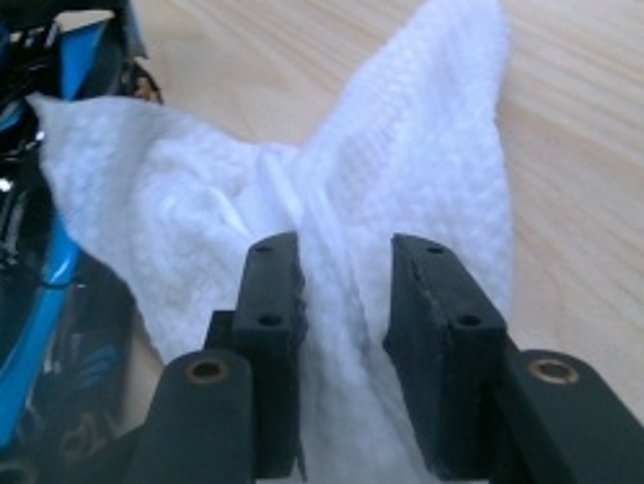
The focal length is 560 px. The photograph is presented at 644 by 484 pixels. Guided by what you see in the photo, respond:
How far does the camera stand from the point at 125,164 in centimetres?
10.4

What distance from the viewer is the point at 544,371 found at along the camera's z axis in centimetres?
6.6

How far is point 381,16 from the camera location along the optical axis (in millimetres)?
171

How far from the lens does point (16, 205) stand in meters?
0.11

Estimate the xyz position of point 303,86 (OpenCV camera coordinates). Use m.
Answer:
(-0.005, -0.044, 0.160)

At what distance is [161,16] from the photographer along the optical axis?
0.19 metres

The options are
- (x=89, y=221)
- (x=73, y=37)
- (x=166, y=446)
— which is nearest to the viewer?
(x=166, y=446)

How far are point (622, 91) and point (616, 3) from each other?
0.03 m

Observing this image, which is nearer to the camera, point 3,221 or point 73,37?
point 3,221

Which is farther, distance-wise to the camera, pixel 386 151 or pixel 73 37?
pixel 73 37

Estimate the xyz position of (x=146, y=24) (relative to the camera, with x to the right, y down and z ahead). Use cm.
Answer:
(-6.0, -7.4, 18.8)

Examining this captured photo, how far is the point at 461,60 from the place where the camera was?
13.8 cm

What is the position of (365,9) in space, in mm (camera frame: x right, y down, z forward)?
(13, -72, 174)

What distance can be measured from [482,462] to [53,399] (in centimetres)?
7.4

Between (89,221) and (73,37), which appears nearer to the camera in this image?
(89,221)

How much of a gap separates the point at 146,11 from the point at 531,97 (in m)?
0.13

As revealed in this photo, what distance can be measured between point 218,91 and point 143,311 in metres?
0.09

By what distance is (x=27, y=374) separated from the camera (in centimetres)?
9.8

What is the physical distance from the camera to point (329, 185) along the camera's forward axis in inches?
4.34

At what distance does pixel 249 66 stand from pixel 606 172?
101 mm

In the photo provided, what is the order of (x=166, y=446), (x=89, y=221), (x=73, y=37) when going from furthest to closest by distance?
1. (x=73, y=37)
2. (x=89, y=221)
3. (x=166, y=446)

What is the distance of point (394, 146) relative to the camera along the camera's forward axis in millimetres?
120

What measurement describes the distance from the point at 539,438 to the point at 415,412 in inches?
0.93
